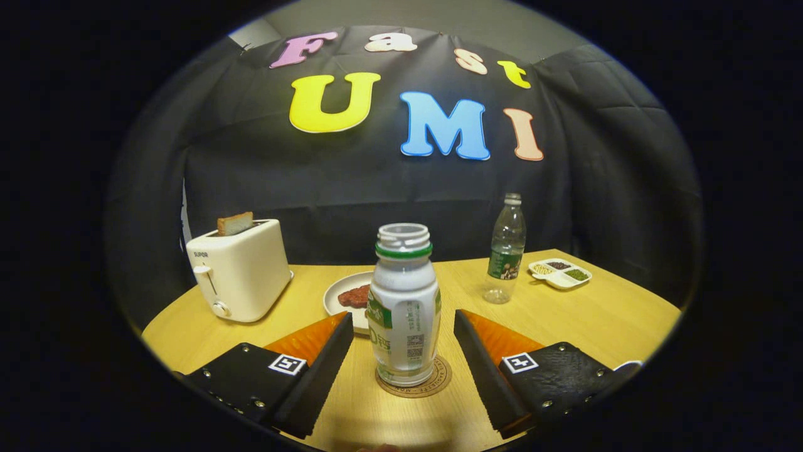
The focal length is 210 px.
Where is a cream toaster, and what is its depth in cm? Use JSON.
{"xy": [241, 269], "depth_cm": 21.3}
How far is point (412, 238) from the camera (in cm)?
12.0
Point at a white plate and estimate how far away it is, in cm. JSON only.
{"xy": [332, 303], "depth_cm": 31.6}
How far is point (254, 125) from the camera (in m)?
0.420
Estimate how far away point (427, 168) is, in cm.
60.8
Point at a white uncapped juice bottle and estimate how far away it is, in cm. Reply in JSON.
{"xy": [404, 307], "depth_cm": 11.9}
